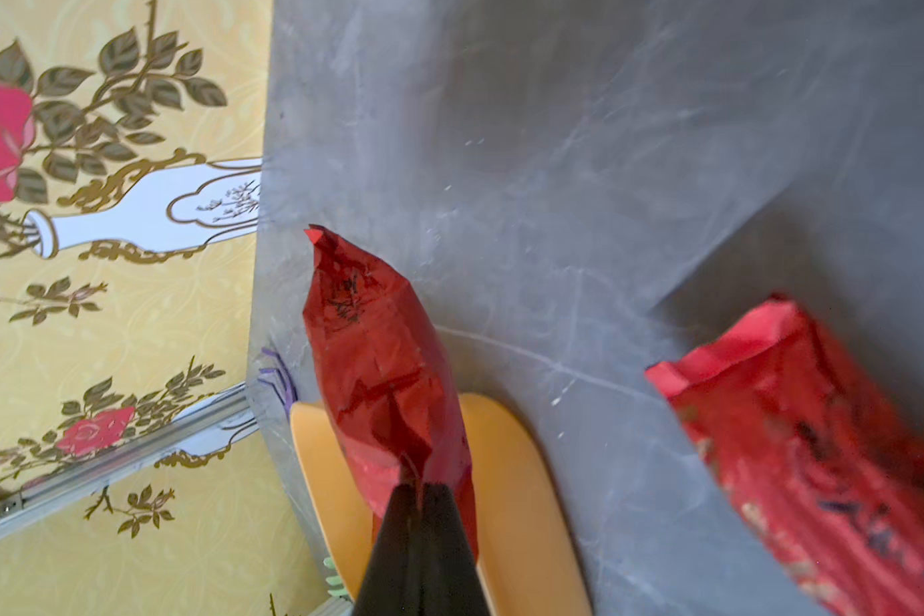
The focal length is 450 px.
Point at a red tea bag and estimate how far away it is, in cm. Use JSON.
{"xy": [890, 540], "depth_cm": 10.3}
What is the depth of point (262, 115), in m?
0.477
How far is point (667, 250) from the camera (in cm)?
15.8
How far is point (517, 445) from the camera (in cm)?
22.7
